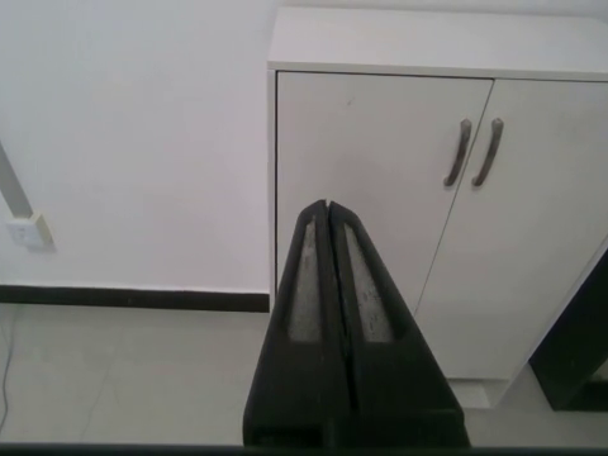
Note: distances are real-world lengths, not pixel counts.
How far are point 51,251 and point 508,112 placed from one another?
3.692 feet

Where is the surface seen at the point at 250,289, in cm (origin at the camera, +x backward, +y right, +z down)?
(-120.6, -15.9, 17.9)

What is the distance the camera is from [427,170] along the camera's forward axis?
0.603 metres

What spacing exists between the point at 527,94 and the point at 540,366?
0.871m

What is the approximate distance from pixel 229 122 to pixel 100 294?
690 millimetres

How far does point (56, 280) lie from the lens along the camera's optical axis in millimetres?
1173

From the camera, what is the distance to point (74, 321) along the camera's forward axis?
47.08 inches

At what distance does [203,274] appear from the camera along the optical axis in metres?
1.165

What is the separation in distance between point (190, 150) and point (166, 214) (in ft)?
0.665

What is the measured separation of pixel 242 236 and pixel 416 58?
2.206ft

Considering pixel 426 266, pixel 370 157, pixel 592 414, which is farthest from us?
pixel 592 414

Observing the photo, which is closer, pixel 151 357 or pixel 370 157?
pixel 370 157

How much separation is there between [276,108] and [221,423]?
82.5 centimetres

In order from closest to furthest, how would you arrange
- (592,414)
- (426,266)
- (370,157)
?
(370,157), (426,266), (592,414)

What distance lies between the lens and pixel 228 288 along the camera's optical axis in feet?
3.937

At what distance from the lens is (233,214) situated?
1.032 metres

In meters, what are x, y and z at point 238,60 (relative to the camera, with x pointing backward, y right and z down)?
(-0.797, -0.127, -0.324)

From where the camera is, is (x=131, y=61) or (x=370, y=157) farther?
(x=131, y=61)

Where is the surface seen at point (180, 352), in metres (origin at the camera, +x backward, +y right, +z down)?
(-1.145, -0.347, 0.349)

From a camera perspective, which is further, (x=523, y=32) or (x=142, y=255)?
(x=142, y=255)

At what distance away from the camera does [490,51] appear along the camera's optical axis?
0.565m

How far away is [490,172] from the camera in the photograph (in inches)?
24.16

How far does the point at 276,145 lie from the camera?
56.0 cm
